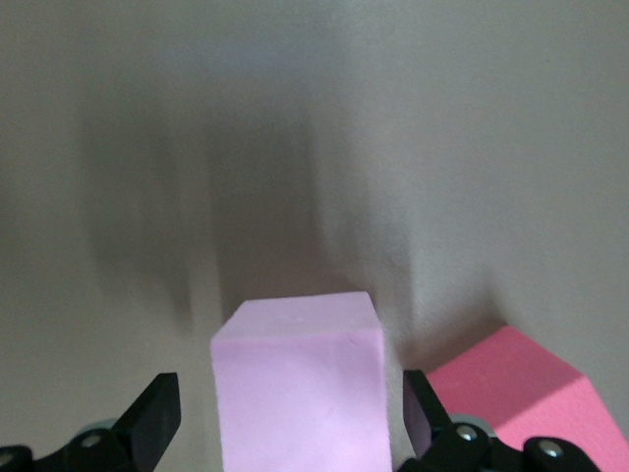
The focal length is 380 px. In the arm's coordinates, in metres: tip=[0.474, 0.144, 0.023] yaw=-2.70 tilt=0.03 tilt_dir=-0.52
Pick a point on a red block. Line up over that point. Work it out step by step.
Red block: at (520, 394)
Where the gripper would land: (291, 376)
Error right in the image ~ 0.088 m
Error up in the image ~ 0.001 m
Image right, in the arm's axes = (cos(yaw), sin(yaw)) = (cos(-2.70), sin(-2.70)) = (-0.904, -0.427)
Image up, in the arm's axes = (-sin(yaw), cos(yaw)) = (0.427, -0.904)
Move = error right * image right + error up * image up = 0.088 * (-0.904, -0.427) + 0.001 * (0.427, -0.904) = (-0.079, -0.038) m
New position = tip + move = (0.474, 0.144) + (-0.079, -0.038) = (0.395, 0.106) m
Distance to move = sqrt((-0.079)**2 + (-0.038)**2) = 0.088 m
Already lined up (within 0.02 m)? 0.088 >= 0.02, so no
